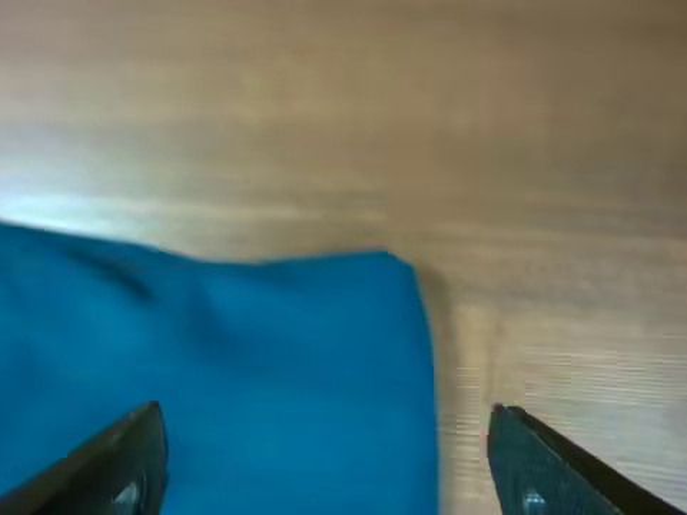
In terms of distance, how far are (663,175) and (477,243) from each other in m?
0.114

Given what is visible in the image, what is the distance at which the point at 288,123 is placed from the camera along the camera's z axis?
0.946 ft

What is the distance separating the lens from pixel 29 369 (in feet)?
0.880

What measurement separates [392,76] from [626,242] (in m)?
0.168

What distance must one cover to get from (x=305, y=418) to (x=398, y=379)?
0.177ft

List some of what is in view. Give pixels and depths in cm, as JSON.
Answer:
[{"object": "cloth", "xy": [171, 374], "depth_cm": 25.9}]

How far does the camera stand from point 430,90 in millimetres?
285

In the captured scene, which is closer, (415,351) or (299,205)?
(415,351)

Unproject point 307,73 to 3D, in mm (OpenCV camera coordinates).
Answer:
(-23, -117, 293)

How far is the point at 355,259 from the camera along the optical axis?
0.860ft

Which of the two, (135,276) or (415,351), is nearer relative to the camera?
(415,351)

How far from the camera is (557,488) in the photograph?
6.9cm

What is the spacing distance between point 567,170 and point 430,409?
0.519ft

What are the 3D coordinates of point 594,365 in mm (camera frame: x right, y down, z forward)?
(136, 59, 252)

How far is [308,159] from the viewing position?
28.4 centimetres

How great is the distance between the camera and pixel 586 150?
0.272 meters

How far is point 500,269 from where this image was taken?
10.40 inches
